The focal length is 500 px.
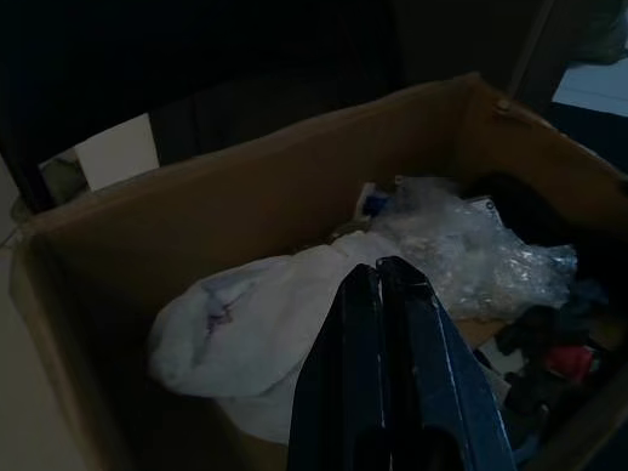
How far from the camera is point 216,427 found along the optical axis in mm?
413

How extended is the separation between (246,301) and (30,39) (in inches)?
10.18

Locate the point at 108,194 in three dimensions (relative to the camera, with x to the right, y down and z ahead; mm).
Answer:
(-142, -29, 354)

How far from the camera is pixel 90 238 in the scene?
362 millimetres

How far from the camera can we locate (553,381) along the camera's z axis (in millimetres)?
390

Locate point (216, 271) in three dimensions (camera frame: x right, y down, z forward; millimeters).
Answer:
(-88, 32, 464)

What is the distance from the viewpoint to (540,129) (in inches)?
18.47

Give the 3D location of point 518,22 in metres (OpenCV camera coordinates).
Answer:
(0.242, -0.253, 0.569)

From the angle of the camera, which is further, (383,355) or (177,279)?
(177,279)

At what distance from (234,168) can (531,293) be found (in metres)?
0.259

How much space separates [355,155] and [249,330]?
18.9 cm

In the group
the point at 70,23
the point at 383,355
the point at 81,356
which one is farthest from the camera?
the point at 70,23

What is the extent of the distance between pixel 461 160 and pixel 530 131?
0.088m

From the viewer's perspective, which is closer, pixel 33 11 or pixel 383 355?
pixel 383 355

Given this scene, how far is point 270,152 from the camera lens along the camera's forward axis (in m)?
0.410

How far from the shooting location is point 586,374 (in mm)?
388

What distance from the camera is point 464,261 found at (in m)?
0.416

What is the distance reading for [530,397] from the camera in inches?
15.31

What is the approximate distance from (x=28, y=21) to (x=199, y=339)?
0.273m

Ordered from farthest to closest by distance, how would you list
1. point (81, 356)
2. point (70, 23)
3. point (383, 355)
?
1. point (70, 23)
2. point (81, 356)
3. point (383, 355)

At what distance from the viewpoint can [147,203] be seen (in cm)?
37.2

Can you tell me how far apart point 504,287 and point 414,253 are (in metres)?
0.079

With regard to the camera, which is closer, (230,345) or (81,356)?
(81,356)
